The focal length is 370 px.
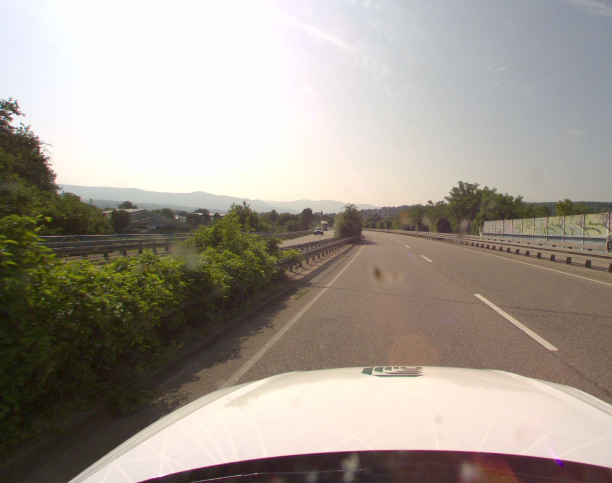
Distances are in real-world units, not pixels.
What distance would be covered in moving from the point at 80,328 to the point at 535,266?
43.7 feet

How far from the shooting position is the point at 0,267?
3.10 meters

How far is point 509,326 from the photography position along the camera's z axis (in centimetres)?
509

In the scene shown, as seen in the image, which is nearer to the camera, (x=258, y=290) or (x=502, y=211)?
(x=258, y=290)

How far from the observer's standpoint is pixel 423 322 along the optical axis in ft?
18.9

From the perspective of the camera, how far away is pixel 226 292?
6.63 meters

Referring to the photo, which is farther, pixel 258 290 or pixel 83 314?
pixel 258 290

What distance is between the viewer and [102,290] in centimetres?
385

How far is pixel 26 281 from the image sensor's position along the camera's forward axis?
305 cm

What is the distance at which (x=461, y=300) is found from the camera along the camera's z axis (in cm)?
713

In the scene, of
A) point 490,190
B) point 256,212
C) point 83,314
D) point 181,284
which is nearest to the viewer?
point 83,314

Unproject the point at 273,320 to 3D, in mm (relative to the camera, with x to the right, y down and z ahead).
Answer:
(-464, 1306, 6506)

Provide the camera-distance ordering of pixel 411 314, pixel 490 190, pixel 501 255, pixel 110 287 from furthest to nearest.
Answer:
pixel 490 190 > pixel 501 255 > pixel 411 314 > pixel 110 287

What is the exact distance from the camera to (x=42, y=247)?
3.33 meters

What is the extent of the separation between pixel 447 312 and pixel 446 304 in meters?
0.67

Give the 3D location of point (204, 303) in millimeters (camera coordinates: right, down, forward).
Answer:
(-1506, 944, 6360)

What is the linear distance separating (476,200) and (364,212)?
13.7m

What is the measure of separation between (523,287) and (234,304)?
6.62 m

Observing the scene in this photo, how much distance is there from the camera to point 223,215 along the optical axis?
9.68m

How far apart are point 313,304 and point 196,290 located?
2.76 meters

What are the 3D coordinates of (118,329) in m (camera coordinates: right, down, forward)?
(-1.70, 0.81, 4.02)

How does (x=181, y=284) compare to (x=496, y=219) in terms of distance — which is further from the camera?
(x=496, y=219)

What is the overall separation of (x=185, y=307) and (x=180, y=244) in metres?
3.38
